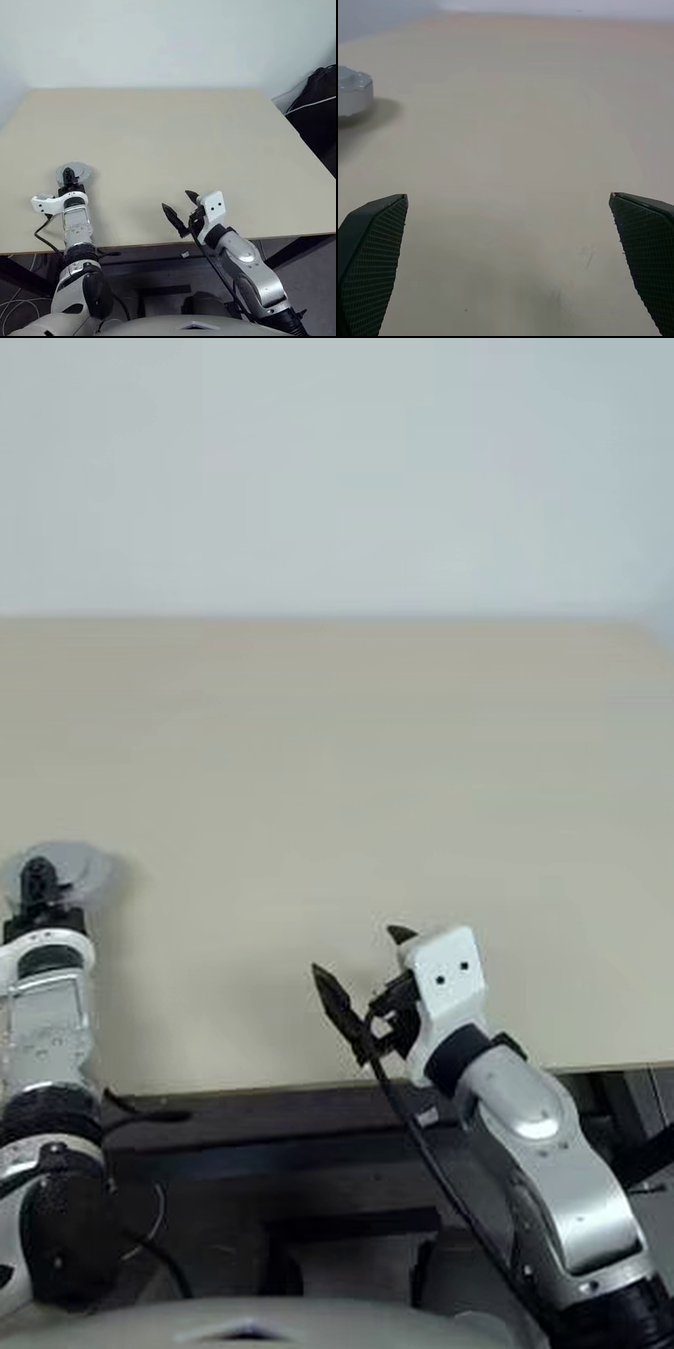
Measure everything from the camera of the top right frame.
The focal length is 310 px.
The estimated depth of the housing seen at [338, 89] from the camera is 26.7 centimetres.
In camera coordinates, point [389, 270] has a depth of 8.2 centimetres.
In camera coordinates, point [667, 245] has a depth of 7.8 centimetres.
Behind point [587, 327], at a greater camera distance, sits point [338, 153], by 13.2 centimetres.
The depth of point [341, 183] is 25.0 centimetres.
